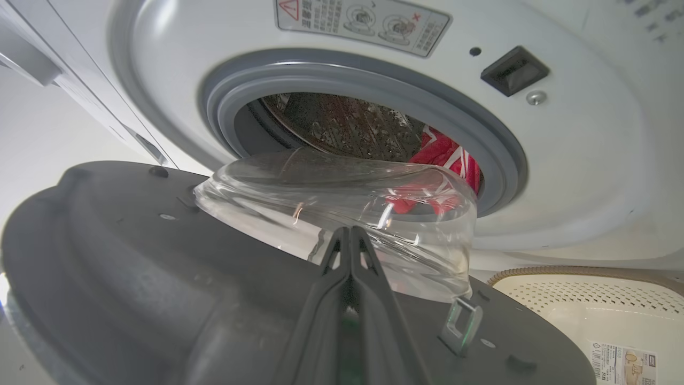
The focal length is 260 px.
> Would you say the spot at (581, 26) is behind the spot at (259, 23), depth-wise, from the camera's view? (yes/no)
No.
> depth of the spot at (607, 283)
36 cm.
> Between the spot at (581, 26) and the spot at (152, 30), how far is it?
26 cm.
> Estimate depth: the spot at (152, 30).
19 cm.
